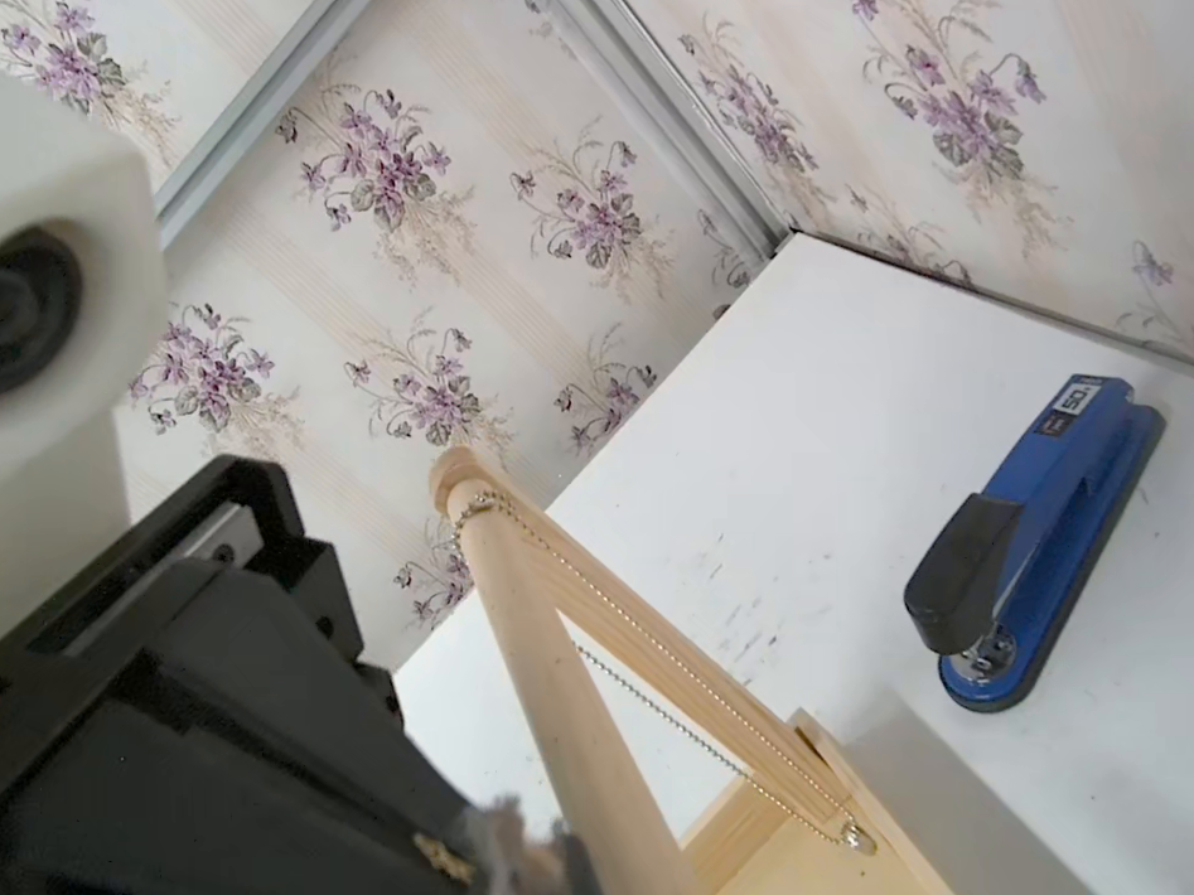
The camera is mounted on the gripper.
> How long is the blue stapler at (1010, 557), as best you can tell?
15.0 centimeters or so.
